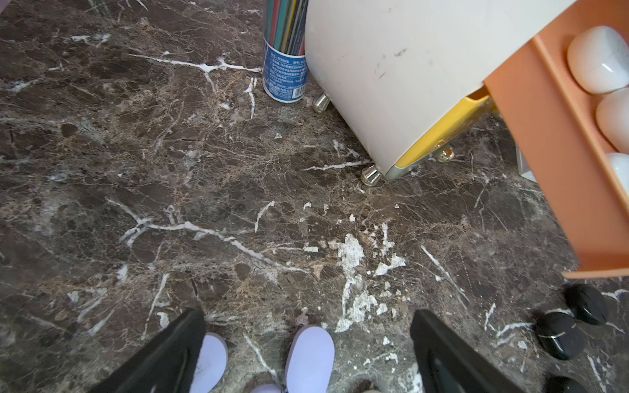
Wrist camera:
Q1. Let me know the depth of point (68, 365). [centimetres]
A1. Estimated at 18.7 centimetres.

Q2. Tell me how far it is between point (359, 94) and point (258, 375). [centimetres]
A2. roughly 27.0 centimetres

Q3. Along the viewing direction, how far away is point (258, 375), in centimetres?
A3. Maybe 21.2 centimetres.

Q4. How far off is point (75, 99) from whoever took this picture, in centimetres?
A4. The depth is 26.6 centimetres.

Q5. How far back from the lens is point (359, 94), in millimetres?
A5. Looks like 207 millimetres.

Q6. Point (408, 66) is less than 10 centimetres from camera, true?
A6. no

